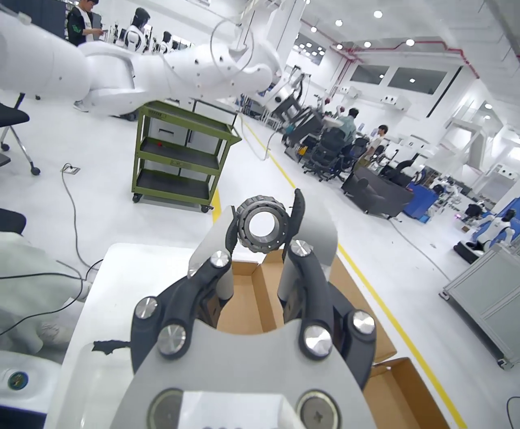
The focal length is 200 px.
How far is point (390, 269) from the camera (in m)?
2.233
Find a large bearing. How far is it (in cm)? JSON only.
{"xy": [257, 204], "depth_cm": 12.9}
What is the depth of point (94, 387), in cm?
33.3
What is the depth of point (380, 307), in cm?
166.3
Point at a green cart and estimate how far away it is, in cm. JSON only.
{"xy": [181, 148], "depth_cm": 173.6}
